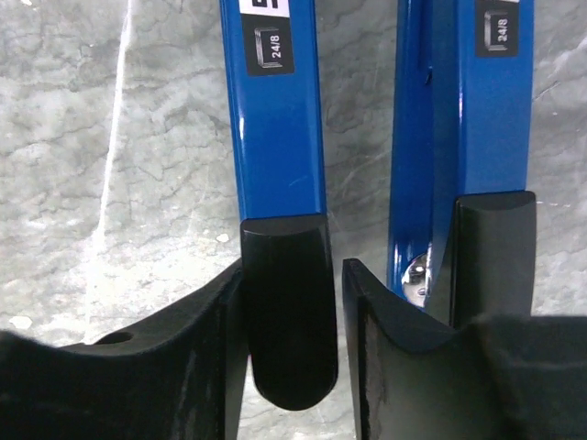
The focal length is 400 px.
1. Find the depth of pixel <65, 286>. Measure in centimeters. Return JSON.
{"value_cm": 17.5}
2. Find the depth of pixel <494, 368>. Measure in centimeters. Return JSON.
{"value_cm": 3.2}
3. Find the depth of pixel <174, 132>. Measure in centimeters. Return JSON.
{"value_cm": 15.4}
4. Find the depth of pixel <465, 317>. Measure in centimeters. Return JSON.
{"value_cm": 12.0}
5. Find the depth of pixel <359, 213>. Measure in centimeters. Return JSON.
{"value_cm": 16.8}
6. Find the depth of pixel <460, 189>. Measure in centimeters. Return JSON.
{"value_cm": 11.4}
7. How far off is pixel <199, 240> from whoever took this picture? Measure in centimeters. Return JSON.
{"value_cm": 17.0}
